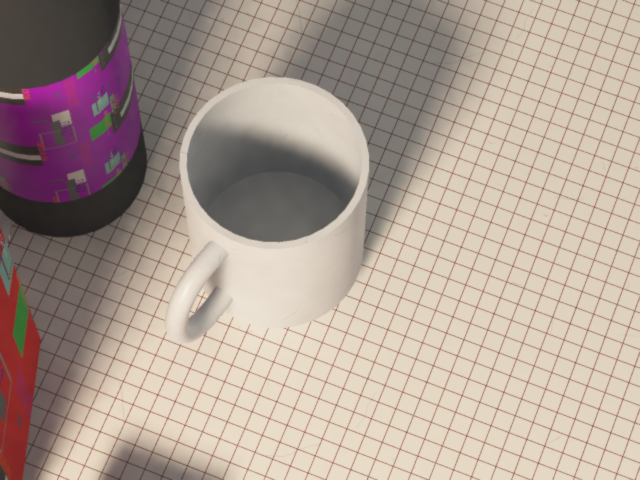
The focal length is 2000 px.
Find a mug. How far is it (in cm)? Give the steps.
Pixel: (270, 191)
Edges: (185, 206), (364, 222)
Size in the image = √((364 − 185)² + (222 − 206)²) = 180 px
Actual size ≈ 7.9 cm
Depth = focal length × actual size ÷ size in the image = 2000 × 7.9 ÷ 180 = 87.8 cm
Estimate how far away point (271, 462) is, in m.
0.887
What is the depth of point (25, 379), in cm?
87.0
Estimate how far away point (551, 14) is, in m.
0.975
